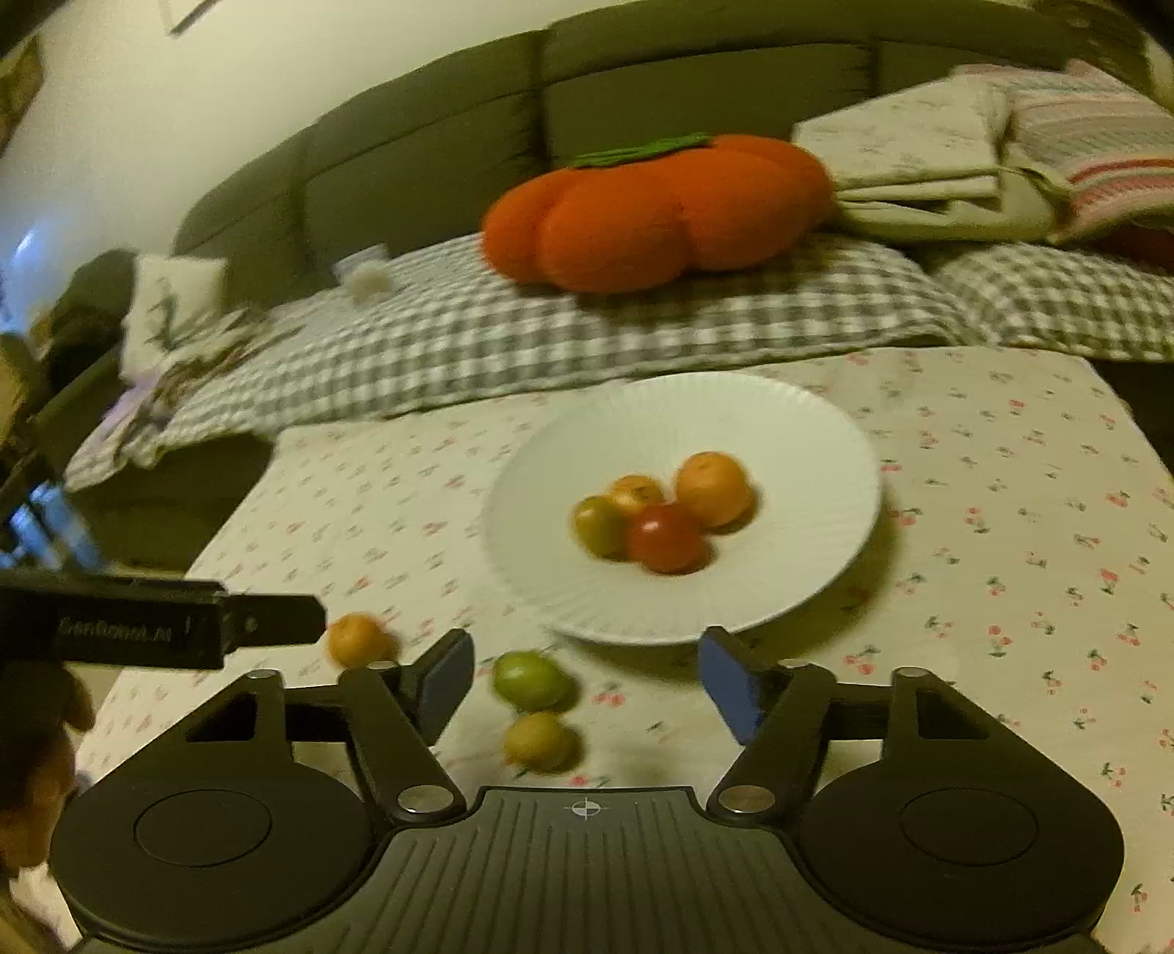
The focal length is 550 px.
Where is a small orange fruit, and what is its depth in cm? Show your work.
Location: (715, 492)
Opposite edges: (685, 460), (743, 514)
Span in pixels = sqrt((743 - 685)^2 + (514 - 460)^2) = 79 px
Actual span ≈ 4.2 cm
Distance from the camera = focal length * actual span / span in pixels = 550 * 4.2 / 79 = 29.2 cm
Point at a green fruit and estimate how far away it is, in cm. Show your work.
Location: (527, 680)
Opposite edges: (496, 659), (559, 701)
Span in pixels = sqrt((559 - 496)^2 + (701 - 659)^2) = 76 px
Actual span ≈ 3.5 cm
Distance from the camera = focal length * actual span / span in pixels = 550 * 3.5 / 76 = 25.3 cm
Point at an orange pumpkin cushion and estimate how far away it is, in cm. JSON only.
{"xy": [731, 203], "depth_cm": 38.0}
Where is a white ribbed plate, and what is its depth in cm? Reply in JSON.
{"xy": [808, 461], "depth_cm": 28.8}
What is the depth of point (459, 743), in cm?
23.8
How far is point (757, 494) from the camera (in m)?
0.30
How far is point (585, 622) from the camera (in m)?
0.23
